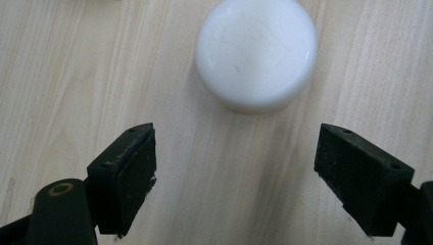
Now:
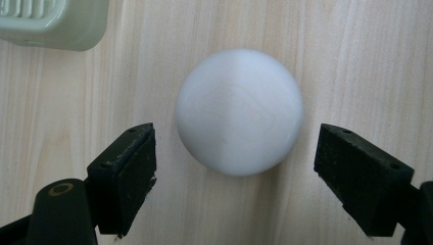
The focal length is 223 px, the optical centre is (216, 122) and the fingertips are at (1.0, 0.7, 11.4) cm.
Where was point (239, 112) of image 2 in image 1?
[256, 43]
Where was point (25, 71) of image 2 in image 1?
[67, 15]
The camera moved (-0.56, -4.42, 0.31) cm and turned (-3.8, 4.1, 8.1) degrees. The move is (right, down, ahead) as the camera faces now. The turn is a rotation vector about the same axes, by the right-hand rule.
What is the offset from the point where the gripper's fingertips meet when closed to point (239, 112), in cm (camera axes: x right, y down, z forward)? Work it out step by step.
In image 1: (256, 43)
Lens distortion: small
Without the rotation = (256, 43) rotated by (3.8, -4.1, -8.1) degrees = (228, 23)
Disparity in y = 23 − 112 = -89 px
Pixels from centre = 23 − 122 = -99 px
Depth = (focal length × move down − pixels from centre × move ahead) / disparity = (223 × (-4.42) − (-99) × 0.31) / (-89) = (-985.66 − (-30.69)) / (-89) = -954.97 / (-89) = 10.7 cm
Right of the camera = (x − centre x) × depth / focal length = (239 − 216) × 10.7 / 223 = 1.1 cm
Down from the camera = (y − centre y) × depth / focal length = (112 − 122) × 10.7 / 223 = -0.5 cm
Offset = (right, down, depth) − fingertips = (1.1, -0.5, 10.7) − (1.0, 0.7, 11.4) = (0.1, -1.2, -0.7) cm
Between the fingers? maybe
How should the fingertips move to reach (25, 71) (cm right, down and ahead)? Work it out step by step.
In image 1: (67, 15)
Lens distortion: small
Without the rotation = (67, 15) rotated by (3.8, -4.1, -8.1) degrees = (21, 15)
Disparity in y = 15 − 71 = -56 px
Pixels from centre = 15 − 122 = -107 px
Depth = (focal length × move down − pixels from centre × move ahead) / disparity = (223 × (-4.42) − (-107) × 0.31) / (-56) = (-985.66 − (-33.17)) / (-56) = -952.49 / (-56) = 17.0 cm
Right of the camera ≈ -14.8 cm
Down from the camera ≈ -3.9 cm
Offset = (right, down, depth) − fingertips = (-14.8, -3.9, 17.0) − (1.0, 0.7, 11.4) = (-15.8, -4.6, 5.6) cm
Between the fingers? no
